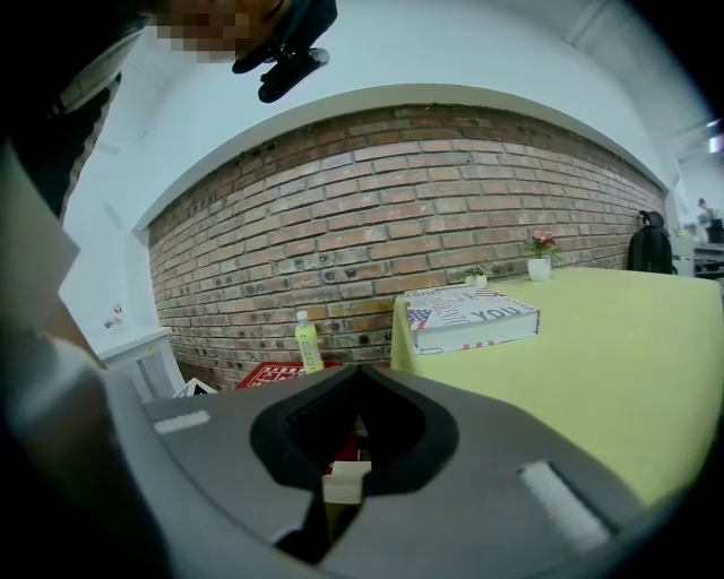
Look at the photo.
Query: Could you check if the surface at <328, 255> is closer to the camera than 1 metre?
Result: yes
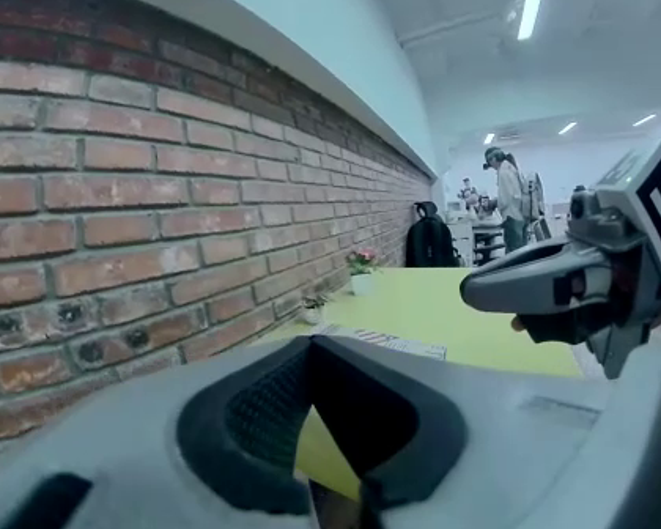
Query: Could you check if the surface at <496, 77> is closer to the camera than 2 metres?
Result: no
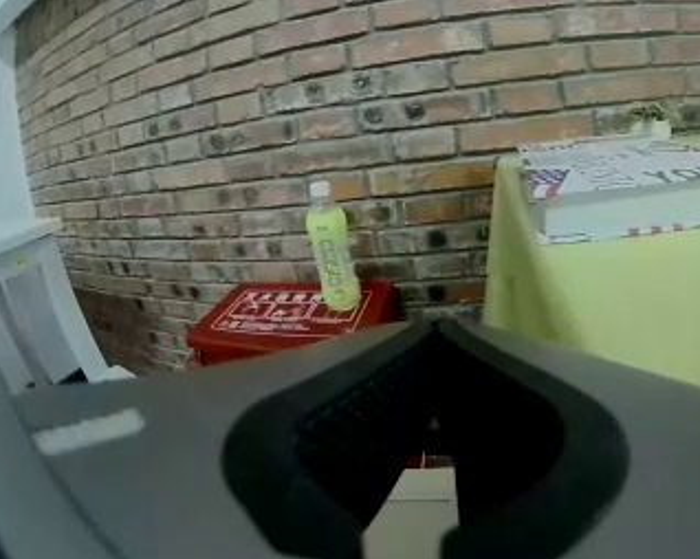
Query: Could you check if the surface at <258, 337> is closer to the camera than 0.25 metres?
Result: no
